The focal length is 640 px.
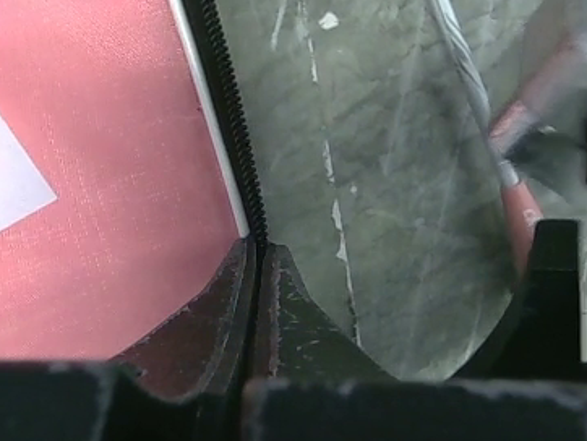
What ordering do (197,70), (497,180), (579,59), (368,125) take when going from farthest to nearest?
1. (497,180)
2. (368,125)
3. (197,70)
4. (579,59)

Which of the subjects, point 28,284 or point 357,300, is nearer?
point 28,284

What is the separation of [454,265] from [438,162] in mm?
43

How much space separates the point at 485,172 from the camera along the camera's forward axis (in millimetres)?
254

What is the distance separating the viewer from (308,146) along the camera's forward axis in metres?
0.23

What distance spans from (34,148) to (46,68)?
0.03 m

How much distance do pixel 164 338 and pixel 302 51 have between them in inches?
5.99

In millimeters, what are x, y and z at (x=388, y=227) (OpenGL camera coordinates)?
(36, -3, -245)

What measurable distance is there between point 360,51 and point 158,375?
0.578 feet

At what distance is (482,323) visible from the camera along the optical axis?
267 millimetres

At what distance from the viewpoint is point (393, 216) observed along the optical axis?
245 millimetres

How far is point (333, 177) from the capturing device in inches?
9.19

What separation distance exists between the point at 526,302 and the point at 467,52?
124 millimetres

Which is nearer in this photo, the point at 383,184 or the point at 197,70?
the point at 197,70

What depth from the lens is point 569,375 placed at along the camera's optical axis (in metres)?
0.15

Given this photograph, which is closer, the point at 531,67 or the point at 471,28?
the point at 531,67

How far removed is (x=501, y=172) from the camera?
0.25 m

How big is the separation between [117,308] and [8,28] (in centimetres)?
9.5

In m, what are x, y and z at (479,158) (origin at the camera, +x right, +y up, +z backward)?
(0.074, 0.025, -0.252)

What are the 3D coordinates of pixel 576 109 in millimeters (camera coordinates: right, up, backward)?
(42, 16, -92)

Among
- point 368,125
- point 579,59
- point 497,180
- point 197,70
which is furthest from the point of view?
point 497,180

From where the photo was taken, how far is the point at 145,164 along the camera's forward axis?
0.670 feet

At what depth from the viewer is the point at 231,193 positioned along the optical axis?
20.4 centimetres
